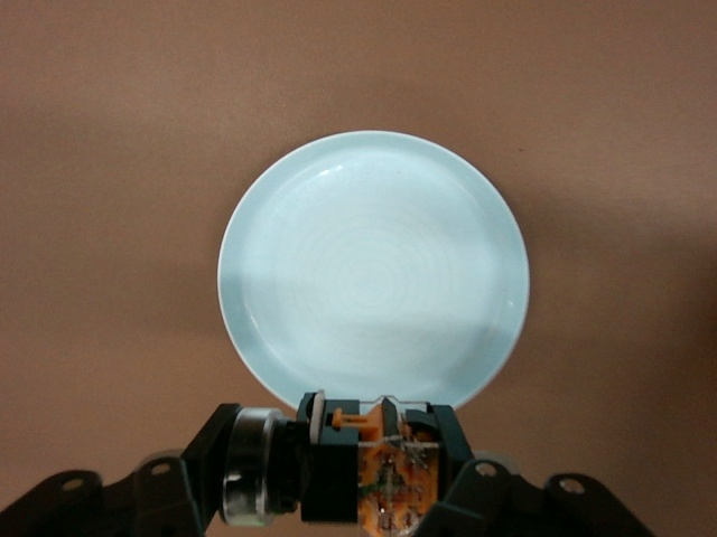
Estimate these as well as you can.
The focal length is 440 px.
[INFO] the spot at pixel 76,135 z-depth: 26.8 cm.
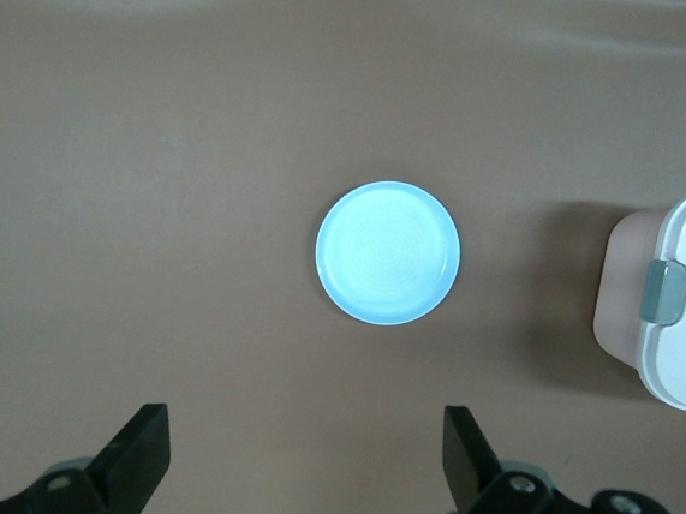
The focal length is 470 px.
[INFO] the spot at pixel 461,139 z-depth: 61.4 cm.
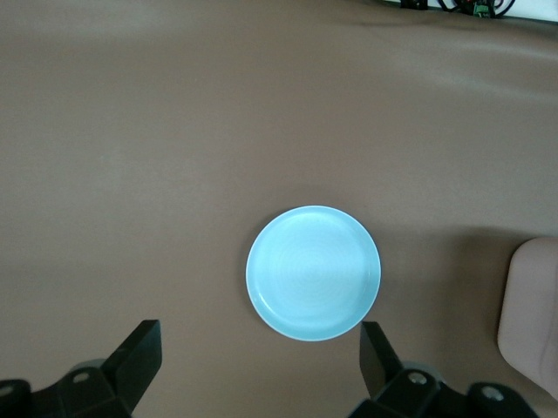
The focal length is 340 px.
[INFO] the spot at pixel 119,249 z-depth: 45.9 cm.
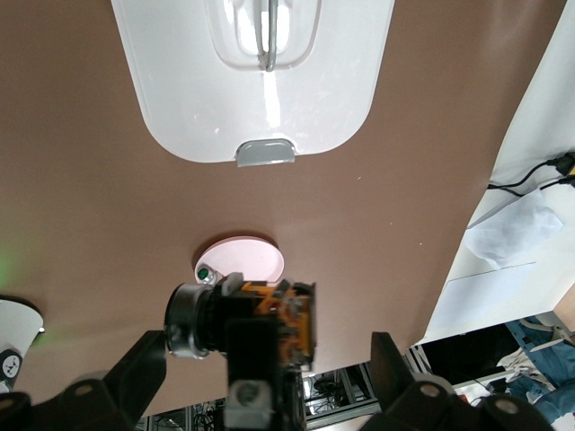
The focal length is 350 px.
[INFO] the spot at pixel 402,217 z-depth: 74.6 cm.
